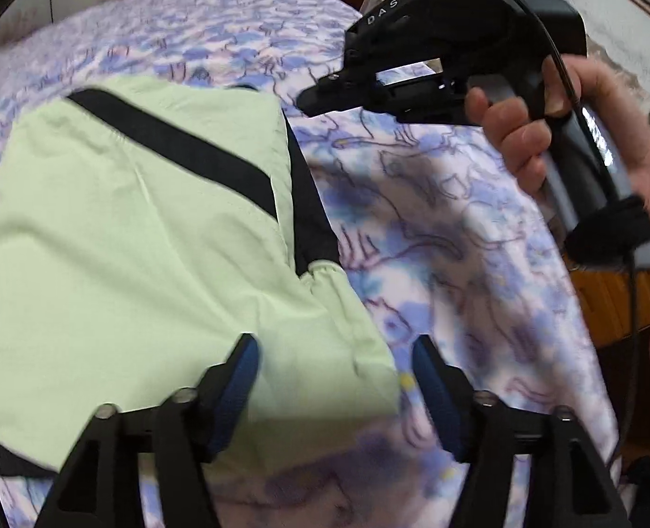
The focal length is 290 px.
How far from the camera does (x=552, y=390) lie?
0.655 ft

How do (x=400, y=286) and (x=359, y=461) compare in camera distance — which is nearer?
(x=359, y=461)

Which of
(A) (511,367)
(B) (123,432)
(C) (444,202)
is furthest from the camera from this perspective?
(C) (444,202)

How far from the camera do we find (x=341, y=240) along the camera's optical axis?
214mm

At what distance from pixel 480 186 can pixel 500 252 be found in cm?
8.4

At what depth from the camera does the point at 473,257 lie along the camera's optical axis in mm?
242

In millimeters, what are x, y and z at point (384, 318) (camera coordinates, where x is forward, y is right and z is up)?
(194, 40, -37)

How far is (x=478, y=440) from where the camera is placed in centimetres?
6.0

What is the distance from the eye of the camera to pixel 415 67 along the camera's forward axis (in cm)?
39.8

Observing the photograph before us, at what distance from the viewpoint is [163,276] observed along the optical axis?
12.8 centimetres

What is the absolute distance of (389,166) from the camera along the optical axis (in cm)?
26.3

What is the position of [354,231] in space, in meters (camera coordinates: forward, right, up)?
(0.221, 0.022, 0.025)

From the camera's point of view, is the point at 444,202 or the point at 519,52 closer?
the point at 519,52

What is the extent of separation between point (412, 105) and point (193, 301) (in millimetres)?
191

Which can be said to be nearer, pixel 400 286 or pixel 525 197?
pixel 400 286

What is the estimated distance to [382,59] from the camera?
141 mm

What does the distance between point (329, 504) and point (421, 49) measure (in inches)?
10.68

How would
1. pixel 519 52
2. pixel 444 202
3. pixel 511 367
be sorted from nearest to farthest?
pixel 519 52
pixel 511 367
pixel 444 202

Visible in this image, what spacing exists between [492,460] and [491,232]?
0.874 feet

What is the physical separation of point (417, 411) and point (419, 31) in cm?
23.2

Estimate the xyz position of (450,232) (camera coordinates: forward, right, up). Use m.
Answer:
(0.247, 0.113, 0.029)

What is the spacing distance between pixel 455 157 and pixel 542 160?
0.675 feet

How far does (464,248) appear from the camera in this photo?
0.24m
